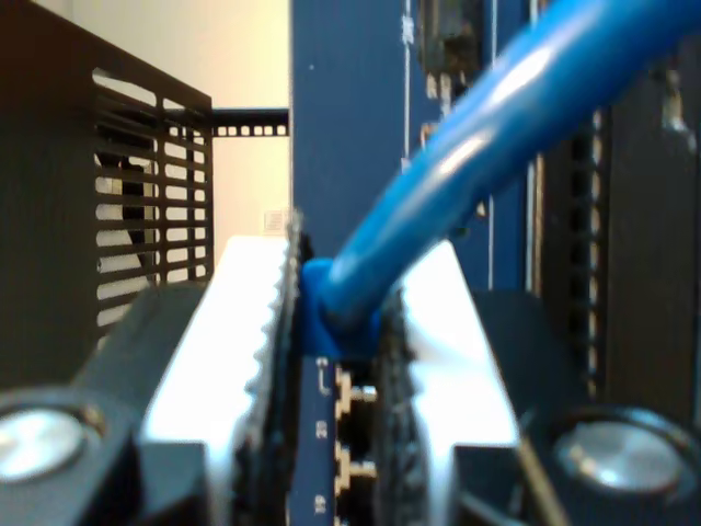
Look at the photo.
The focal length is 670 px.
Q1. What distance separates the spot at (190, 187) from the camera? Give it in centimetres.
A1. ~59.6 cm

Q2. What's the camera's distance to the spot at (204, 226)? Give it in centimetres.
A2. ~64.2 cm

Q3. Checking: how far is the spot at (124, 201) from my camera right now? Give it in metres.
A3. ~0.449 m

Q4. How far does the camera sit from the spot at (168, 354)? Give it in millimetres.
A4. ~79 mm

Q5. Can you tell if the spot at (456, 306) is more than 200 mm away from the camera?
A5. no

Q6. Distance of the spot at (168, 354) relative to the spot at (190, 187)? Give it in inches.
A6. ~21.2 in

